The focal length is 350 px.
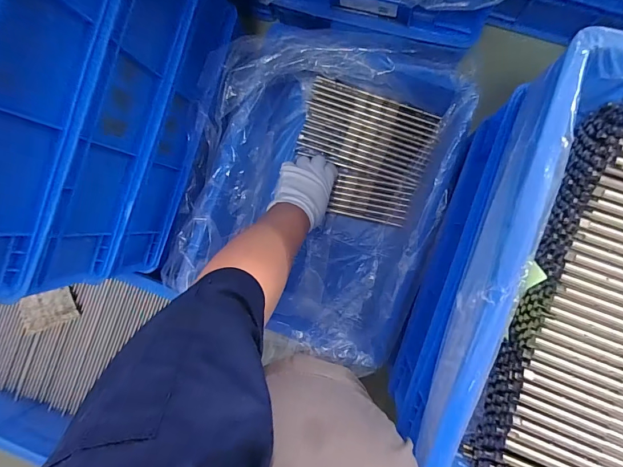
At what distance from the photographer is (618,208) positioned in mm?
287

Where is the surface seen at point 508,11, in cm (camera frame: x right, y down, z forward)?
(30.4, -34.4, 52.1)

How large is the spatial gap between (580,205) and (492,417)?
0.21m

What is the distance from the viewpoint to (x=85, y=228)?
0.37 metres

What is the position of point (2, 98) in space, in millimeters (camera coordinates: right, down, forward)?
(-216, -95, 255)

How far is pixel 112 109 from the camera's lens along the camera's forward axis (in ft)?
1.17

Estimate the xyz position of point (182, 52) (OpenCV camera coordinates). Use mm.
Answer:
(-150, -213, 414)

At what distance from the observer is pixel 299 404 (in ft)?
0.79

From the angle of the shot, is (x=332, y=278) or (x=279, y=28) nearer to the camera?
(x=279, y=28)

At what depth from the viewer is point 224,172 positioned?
1.623 ft

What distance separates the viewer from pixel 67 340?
62.1 cm

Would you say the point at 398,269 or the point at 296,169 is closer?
the point at 398,269

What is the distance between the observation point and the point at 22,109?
27.2 centimetres

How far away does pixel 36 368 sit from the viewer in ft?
2.08

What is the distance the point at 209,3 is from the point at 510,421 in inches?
21.61

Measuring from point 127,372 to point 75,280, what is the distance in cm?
22.3

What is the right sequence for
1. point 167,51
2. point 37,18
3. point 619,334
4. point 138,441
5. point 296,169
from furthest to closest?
point 296,169 > point 167,51 > point 619,334 > point 37,18 > point 138,441

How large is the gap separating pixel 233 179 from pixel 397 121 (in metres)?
0.28

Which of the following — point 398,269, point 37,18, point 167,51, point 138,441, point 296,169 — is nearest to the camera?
point 138,441

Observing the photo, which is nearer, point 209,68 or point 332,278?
point 209,68

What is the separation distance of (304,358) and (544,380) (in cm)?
20.7

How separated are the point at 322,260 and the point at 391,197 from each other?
152 millimetres

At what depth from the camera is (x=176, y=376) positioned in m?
0.20
